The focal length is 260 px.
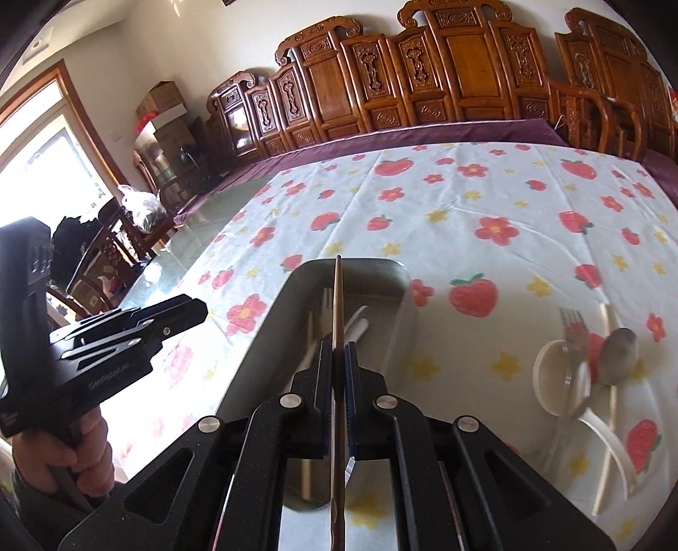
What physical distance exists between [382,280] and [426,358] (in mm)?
83

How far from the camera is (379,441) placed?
0.07 meters

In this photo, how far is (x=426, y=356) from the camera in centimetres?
21.0

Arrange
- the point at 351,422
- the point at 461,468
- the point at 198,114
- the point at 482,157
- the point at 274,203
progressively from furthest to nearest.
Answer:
the point at 198,114, the point at 274,203, the point at 482,157, the point at 351,422, the point at 461,468

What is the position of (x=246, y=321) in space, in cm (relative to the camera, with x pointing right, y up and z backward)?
(-11.8, -4.6, -32.4)

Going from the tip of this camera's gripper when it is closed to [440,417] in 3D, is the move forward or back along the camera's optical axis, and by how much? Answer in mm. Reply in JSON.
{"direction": "forward", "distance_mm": 41}

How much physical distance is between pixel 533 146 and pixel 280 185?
615mm

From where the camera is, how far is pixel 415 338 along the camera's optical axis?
0.738ft

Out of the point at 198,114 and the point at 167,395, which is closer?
the point at 167,395

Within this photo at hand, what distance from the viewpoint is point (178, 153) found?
145.5 cm

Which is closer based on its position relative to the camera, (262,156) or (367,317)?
(367,317)

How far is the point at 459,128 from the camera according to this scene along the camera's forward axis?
0.80m

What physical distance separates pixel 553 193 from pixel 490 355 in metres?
0.29

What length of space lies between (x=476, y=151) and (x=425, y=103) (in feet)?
2.38

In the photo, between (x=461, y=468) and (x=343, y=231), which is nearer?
(x=461, y=468)

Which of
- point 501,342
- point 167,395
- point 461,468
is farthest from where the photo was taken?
point 167,395

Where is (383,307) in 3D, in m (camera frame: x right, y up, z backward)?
(0.046, -0.021, -0.259)

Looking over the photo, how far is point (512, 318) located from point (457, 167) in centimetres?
32.0

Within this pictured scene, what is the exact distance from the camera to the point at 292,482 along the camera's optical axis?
0.554ft

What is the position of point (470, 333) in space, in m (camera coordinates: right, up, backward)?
(0.117, -0.042, -0.206)

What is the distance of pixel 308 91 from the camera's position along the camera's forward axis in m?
1.09

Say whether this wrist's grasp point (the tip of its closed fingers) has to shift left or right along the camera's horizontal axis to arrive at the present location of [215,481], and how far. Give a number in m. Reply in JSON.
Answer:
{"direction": "left", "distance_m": 0.035}

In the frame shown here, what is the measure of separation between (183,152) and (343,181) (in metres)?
1.53

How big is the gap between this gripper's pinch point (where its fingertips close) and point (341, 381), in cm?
2.3

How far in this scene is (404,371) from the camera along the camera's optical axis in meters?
0.21

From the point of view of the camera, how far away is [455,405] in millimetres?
172

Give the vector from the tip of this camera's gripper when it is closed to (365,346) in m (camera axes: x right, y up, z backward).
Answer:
(0.024, -0.019, -0.109)
